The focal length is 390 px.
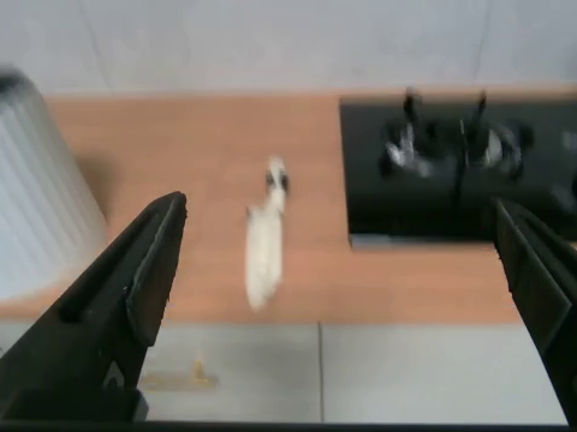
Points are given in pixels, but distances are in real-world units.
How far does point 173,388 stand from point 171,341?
0.14 metres

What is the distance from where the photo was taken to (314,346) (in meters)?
0.48

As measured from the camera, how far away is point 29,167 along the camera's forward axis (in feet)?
1.29

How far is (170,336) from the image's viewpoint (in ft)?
1.56

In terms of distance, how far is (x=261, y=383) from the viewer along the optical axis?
561 millimetres

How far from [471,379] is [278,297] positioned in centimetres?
31.8

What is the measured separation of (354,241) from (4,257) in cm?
36.1

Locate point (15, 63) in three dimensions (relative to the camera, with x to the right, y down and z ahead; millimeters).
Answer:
(-591, -332, 874)

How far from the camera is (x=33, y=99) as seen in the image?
39.1 centimetres

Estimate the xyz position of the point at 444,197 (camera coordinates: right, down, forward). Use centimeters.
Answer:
(19.8, -2.4, 49.2)

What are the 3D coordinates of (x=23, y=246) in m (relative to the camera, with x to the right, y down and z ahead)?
(-0.268, 0.031, 0.410)

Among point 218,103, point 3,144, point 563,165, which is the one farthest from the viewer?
point 218,103

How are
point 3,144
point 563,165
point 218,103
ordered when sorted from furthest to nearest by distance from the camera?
point 218,103 > point 563,165 > point 3,144

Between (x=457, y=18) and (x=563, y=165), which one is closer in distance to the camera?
(x=563, y=165)

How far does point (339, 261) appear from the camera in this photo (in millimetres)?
426

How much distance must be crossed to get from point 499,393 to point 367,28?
2.244ft

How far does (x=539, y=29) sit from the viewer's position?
76.1cm

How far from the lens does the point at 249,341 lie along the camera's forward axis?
478mm

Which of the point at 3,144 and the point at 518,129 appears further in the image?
the point at 518,129

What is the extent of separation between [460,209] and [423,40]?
478 millimetres

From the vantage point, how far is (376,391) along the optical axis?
56.0cm

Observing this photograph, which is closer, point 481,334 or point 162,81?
point 481,334

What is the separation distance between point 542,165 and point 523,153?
3.4 centimetres
